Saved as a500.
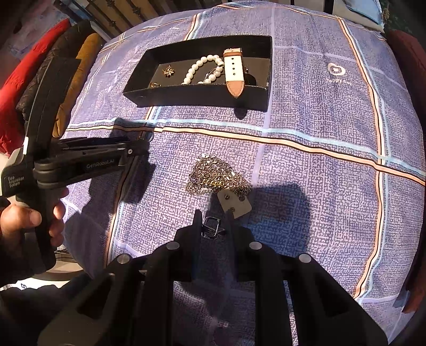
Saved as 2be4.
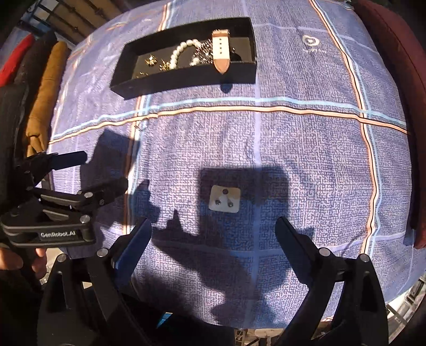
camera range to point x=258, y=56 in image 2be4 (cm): 17.6
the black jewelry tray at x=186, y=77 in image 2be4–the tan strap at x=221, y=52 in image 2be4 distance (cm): 5.7
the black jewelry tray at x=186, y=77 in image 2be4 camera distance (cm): 17.2
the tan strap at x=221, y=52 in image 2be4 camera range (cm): 13.2
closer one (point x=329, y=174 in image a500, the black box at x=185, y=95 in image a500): point x=329, y=174 in image a500
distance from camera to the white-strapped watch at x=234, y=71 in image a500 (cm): 12.9
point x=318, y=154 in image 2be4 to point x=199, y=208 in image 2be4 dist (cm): 14.0
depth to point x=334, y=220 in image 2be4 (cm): 13.5
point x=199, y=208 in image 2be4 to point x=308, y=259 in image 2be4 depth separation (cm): 10.6
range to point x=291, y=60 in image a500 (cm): 16.8
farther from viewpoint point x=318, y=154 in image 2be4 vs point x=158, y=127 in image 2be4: point x=158, y=127 in image 2be4
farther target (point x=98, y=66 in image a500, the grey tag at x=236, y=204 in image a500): point x=98, y=66 in image a500
